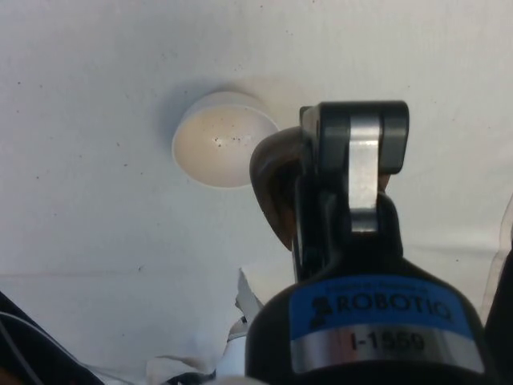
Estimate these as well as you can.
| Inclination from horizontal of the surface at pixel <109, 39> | 0° |
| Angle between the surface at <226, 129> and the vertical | 85° |
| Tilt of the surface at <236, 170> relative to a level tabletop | 84° |
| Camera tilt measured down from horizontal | 43° |
